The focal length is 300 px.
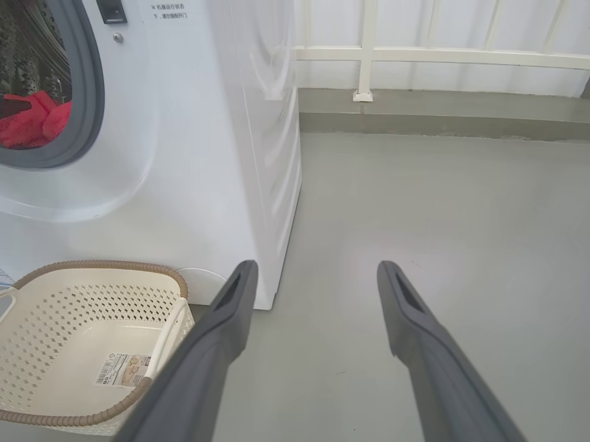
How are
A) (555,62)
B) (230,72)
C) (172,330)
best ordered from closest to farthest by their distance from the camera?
(230,72)
(172,330)
(555,62)

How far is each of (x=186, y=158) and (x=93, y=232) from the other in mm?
223

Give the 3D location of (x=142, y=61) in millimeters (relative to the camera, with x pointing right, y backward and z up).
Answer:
(-136, -266, 143)

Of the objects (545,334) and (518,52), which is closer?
(545,334)

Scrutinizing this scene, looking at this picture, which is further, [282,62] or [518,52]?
[518,52]

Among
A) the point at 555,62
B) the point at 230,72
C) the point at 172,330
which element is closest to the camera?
the point at 230,72

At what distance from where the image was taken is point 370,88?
41.84 inches

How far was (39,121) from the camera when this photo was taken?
394 millimetres

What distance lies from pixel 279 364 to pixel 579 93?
132.5cm

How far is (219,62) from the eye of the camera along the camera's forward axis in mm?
248

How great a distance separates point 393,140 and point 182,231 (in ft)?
2.440

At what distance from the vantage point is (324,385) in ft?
1.441

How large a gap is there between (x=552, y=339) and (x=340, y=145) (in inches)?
27.18

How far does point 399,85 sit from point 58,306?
112.8cm

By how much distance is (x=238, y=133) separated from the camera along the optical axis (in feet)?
0.983

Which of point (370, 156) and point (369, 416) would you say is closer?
point (369, 416)

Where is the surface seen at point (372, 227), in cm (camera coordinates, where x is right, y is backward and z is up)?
(17.2, -66.3, -1.4)

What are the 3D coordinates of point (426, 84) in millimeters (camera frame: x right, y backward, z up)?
(464, -1030, 485)

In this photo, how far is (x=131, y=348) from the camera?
506 mm

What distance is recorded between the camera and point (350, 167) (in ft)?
2.729

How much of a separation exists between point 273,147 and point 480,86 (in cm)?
96.2

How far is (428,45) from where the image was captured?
0.904 meters

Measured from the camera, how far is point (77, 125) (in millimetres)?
326
